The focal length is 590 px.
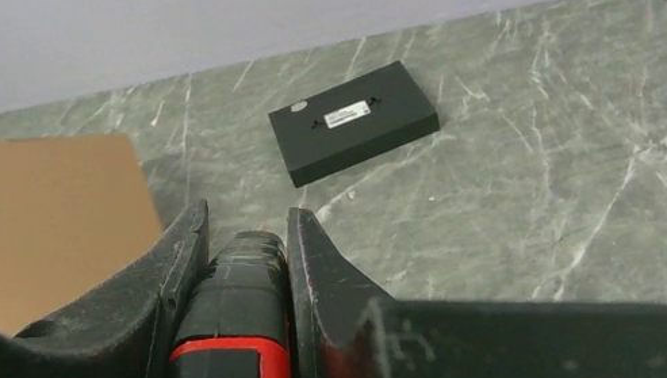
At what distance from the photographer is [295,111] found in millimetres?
641

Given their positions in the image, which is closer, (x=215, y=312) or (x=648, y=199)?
(x=215, y=312)

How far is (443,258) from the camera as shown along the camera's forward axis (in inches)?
20.15

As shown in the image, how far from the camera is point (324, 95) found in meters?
0.65

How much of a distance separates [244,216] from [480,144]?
0.799 ft

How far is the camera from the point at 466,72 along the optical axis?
25.62 inches

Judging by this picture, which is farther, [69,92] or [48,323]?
[69,92]

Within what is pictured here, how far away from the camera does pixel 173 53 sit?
2.525 ft

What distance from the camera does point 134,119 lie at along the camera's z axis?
74.9cm

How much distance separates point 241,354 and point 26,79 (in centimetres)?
87.3

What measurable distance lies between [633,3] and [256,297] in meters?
0.69

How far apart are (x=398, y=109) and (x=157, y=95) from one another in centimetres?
35.2

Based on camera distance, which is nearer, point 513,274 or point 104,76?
point 513,274

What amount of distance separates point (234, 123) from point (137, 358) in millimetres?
644

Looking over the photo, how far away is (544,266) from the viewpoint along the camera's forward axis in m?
0.49

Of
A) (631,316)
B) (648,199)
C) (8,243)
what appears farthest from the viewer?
(648,199)

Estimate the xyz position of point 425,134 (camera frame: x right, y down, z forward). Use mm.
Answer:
(91, -56, 603)

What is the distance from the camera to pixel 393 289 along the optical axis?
0.50 metres

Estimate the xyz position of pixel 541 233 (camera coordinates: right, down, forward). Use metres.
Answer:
(0.169, 0.035, 0.503)

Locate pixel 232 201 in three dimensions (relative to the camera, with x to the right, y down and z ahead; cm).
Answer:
(-10.8, 1.2, 61.3)

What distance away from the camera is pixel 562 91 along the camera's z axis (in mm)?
599

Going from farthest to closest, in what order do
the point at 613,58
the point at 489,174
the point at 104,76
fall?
the point at 104,76
the point at 613,58
the point at 489,174

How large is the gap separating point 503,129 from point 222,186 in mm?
294
